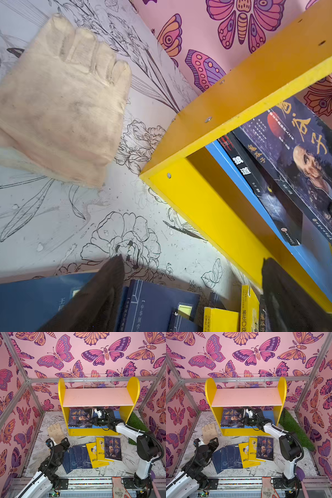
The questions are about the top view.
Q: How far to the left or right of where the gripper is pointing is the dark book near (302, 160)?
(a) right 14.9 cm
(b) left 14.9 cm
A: a
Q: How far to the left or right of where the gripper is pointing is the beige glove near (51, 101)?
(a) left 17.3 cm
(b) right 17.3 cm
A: a
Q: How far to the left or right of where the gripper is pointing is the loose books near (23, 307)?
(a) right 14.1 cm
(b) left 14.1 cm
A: b
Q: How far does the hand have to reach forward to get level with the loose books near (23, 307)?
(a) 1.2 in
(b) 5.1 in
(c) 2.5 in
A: a
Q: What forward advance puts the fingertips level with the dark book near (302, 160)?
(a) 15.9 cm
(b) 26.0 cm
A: a
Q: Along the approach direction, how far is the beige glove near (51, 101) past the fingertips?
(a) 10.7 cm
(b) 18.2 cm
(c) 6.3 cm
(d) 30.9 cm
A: b
